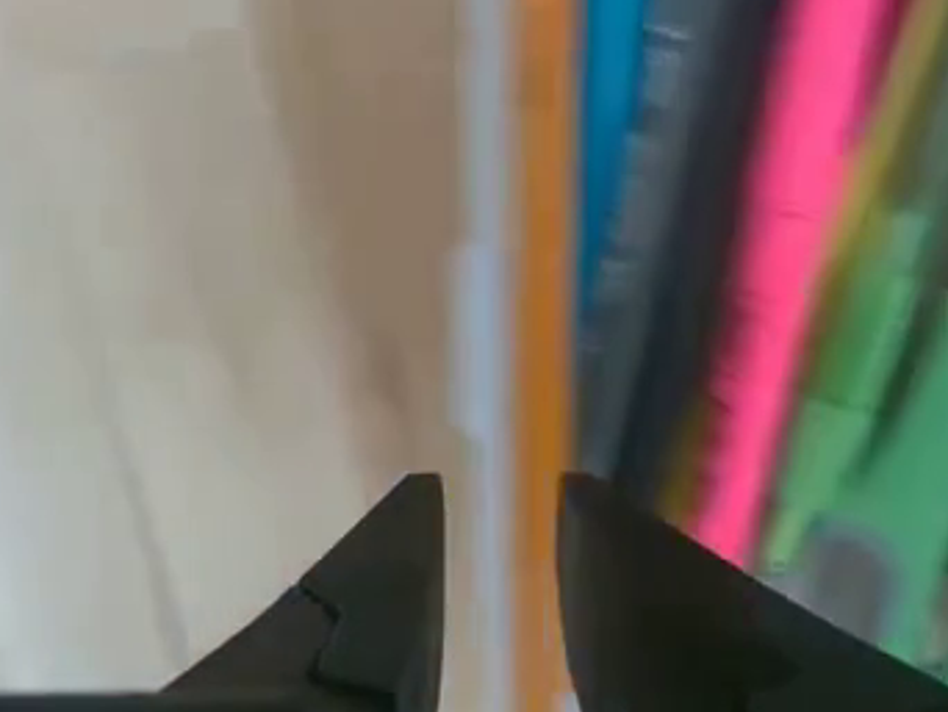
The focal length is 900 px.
[request] Can you tell me the distance from the gripper's fingers to the orange pencil @ (547,181), in millimetres? Roughly is fine. Use a full sentence.
[reply] The gap from the gripper tips to the orange pencil @ (547,181) is around 58 mm.
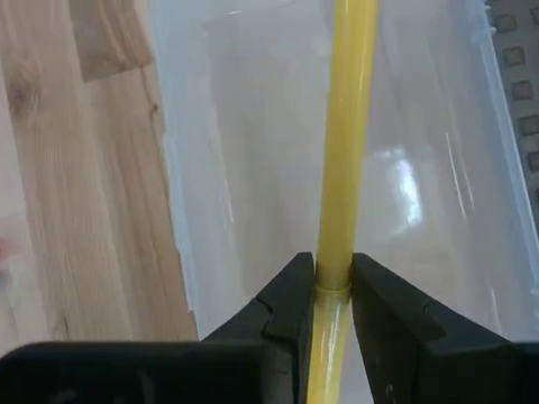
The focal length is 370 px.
[request] Can you tell me the distance from the gripper's fingers to the yellow pencil @ (343,135), in millimetres? Roughly is fine. Use a full sentence.
[reply] The gap from the gripper tips to the yellow pencil @ (343,135) is around 41 mm.
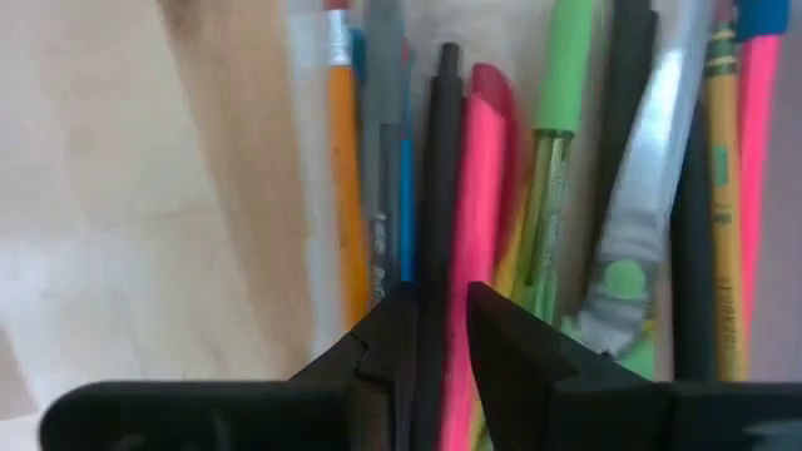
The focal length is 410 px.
[request] Can you tell me the distance from the gripper's fingers to the black pen @ (442,176), in millimetres? Roughly is fine. Use a full sentence.
[reply] The gap from the gripper tips to the black pen @ (442,176) is around 32 mm.
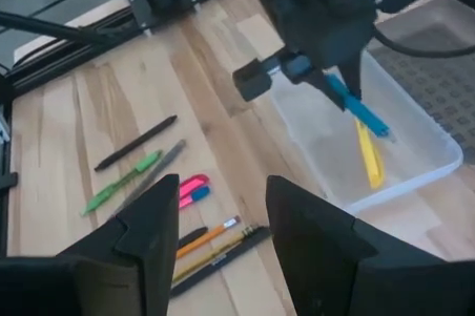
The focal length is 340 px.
[request] Can you tell me the distance from the gripper's fingers to the box @ (427,152), in millimetres? Roughly is fine. Use a full sentence.
[reply] The gap from the gripper tips to the box @ (427,152) is around 357 mm.
